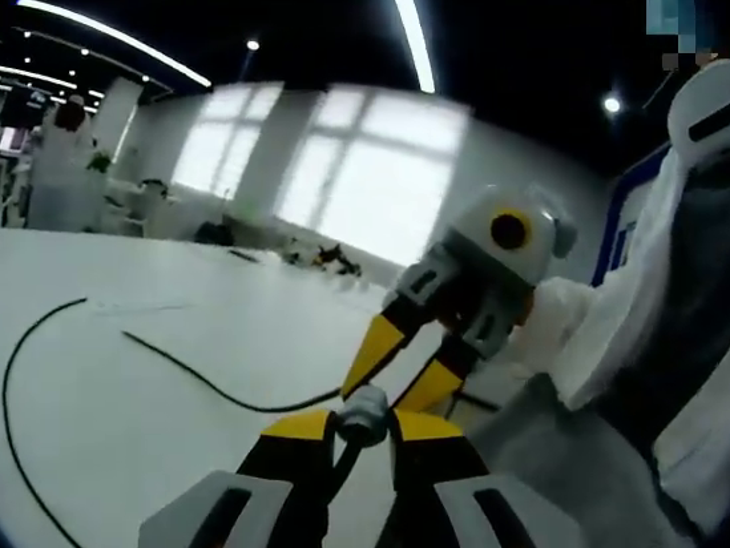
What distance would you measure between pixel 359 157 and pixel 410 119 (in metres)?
0.626

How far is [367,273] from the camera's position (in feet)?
8.315

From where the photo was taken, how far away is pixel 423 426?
8.9 centimetres

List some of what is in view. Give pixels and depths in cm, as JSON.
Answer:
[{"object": "gland", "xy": [365, 412], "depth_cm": 10.7}]

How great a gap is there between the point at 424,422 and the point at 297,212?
2.767 meters

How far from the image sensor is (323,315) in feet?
3.069

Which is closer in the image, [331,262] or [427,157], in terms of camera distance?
[331,262]

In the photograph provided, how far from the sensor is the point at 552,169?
79.32 inches

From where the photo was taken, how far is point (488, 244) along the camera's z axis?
6.80 inches

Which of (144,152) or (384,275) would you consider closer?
(384,275)

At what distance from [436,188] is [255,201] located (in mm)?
1855

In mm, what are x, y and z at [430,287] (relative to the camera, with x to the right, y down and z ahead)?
(43, 9, 181)

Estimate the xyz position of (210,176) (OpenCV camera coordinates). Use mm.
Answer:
(-1903, -1232, 2971)

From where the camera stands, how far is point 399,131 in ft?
7.908

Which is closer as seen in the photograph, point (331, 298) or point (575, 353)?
point (575, 353)

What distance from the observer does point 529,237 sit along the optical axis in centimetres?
15.7

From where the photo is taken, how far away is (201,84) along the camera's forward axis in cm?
295.8

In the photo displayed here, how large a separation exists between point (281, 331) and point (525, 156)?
8.197 feet
